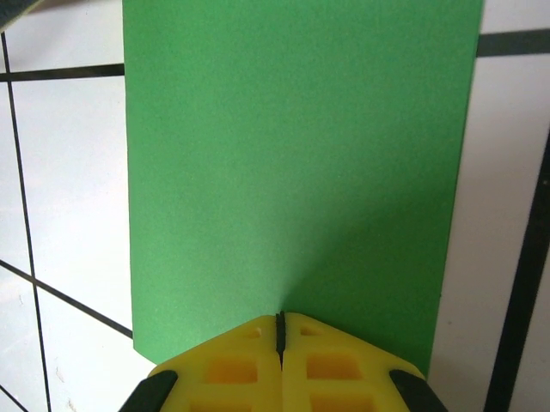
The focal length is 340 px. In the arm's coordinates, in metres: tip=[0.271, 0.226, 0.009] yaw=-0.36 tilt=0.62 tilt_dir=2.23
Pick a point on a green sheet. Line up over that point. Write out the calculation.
Green sheet: at (295, 126)
Spot straight below the gripper: (286, 331)
Gap right in the picture ≈ 0.005 m
Gap up in the picture ≈ 0.055 m
Picture right, in the arm's axes = (cos(yaw), sin(yaw)) = (cos(-0.36), sin(-0.36)) = (0.936, -0.352)
Picture up, in the arm's axes = (-sin(yaw), cos(yaw)) = (0.352, 0.936)
Move = gap right * picture right + gap up * picture up = 0.005 * (0.936, -0.352) + 0.055 * (0.352, 0.936) = (0.024, 0.050) m
Target = tip + move = (0.271, 0.226) + (0.024, 0.050) = (0.295, 0.276) m
Length of the move = sqrt(0.024^2 + 0.050^2) = 0.055 m
Lined up before the move (within 0.02 m)? 0.055 >= 0.02, so no
